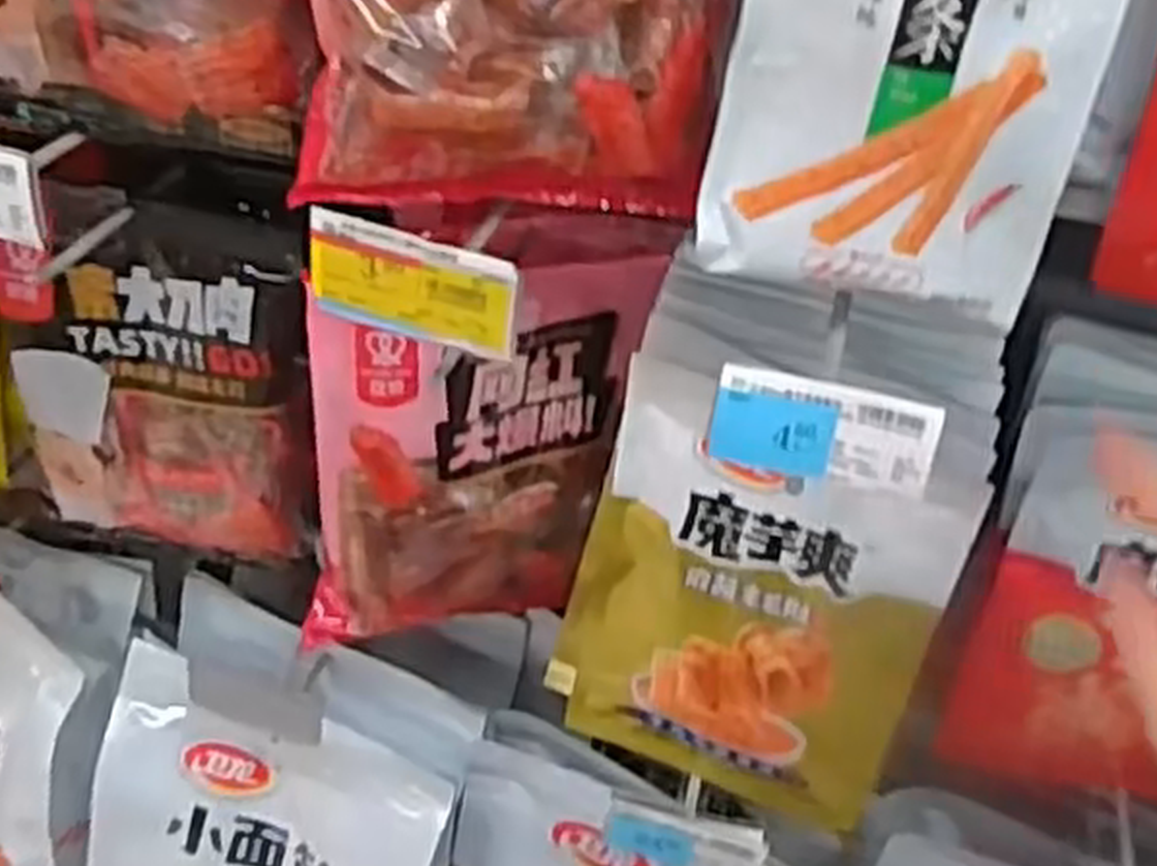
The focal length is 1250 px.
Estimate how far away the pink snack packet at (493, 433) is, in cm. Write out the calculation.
Edge pixels: (488, 207), (488, 616)
True size ≈ 21.8 cm
Size in the image = 616 - 207 = 409 px
Depth = focal length × true size / size in the image = 1250 × 21.8 / 409 = 66.6 cm
